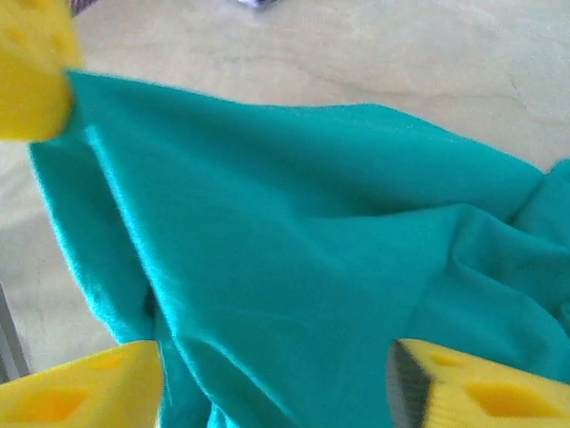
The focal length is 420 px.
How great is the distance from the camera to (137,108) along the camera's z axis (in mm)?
100

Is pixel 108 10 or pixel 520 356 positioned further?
pixel 108 10

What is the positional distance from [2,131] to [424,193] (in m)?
0.164

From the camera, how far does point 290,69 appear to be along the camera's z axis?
1.349 ft

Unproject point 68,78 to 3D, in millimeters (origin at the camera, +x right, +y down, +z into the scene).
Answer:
(-46, -29, 85)

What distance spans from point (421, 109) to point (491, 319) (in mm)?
199

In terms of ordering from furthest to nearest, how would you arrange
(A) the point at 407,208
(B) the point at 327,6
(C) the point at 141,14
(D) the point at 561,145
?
1. (C) the point at 141,14
2. (B) the point at 327,6
3. (D) the point at 561,145
4. (A) the point at 407,208

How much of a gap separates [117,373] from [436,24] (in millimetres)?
419

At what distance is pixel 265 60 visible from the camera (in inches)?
16.78

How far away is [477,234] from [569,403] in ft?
0.544

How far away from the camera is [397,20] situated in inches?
16.07

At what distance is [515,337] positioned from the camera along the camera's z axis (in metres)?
0.212

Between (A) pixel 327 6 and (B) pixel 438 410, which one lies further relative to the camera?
(A) pixel 327 6

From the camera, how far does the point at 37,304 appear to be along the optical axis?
34.8 cm

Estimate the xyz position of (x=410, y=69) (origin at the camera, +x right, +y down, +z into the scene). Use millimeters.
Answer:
(113, -131, 375)

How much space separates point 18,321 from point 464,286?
0.350 m

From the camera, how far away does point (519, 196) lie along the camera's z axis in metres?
0.238

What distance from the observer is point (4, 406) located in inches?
2.50

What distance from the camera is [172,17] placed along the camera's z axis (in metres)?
0.503

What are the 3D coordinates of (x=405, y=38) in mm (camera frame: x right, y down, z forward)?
(115, -167, 394)

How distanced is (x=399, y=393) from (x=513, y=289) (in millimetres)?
168

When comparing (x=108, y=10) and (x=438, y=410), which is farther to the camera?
(x=108, y=10)

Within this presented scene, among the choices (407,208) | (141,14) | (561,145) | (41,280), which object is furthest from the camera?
(141,14)
